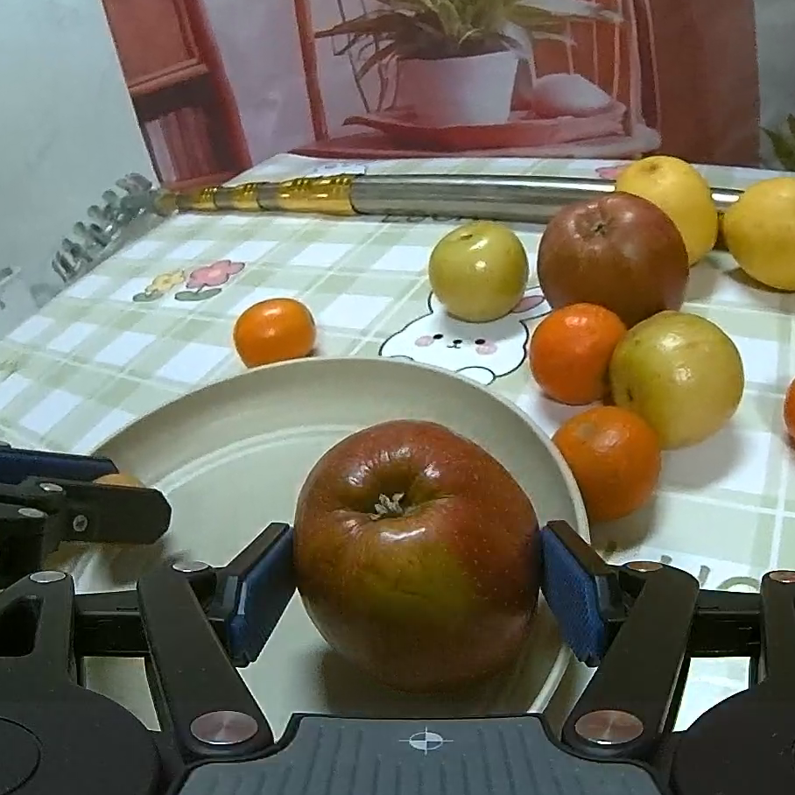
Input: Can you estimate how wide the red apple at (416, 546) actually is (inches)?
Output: 2.0
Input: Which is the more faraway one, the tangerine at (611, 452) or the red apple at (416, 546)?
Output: tangerine
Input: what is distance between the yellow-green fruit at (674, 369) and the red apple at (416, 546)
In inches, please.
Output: 4.9
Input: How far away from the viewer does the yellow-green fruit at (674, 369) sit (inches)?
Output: 8.0
